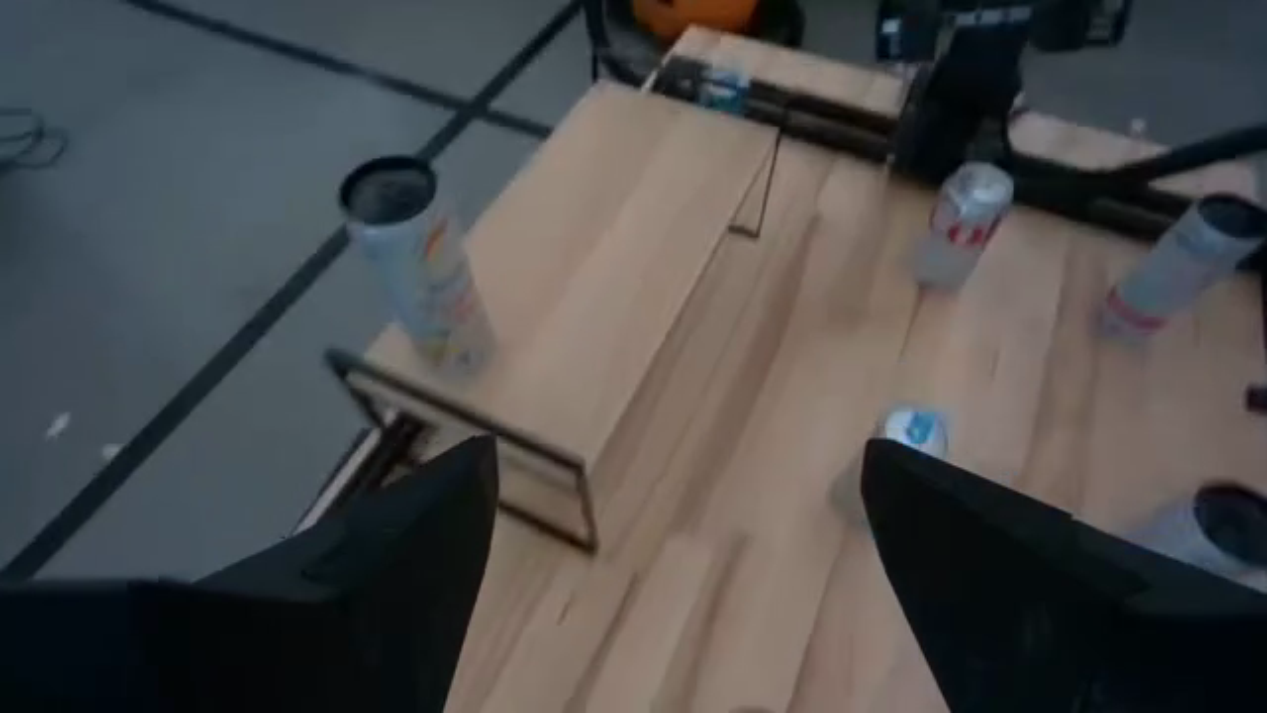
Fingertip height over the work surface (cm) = 44
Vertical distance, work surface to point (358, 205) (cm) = 30
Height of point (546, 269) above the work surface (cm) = 15
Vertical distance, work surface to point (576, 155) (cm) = 15
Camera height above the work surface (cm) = 55
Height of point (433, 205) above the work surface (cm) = 30
